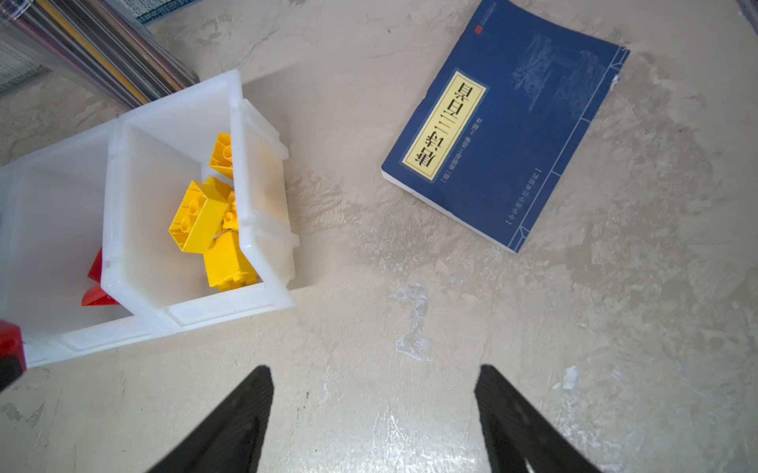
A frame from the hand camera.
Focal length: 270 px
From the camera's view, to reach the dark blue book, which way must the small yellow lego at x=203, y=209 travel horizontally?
Right
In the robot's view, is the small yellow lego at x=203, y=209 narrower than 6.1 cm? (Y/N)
Y
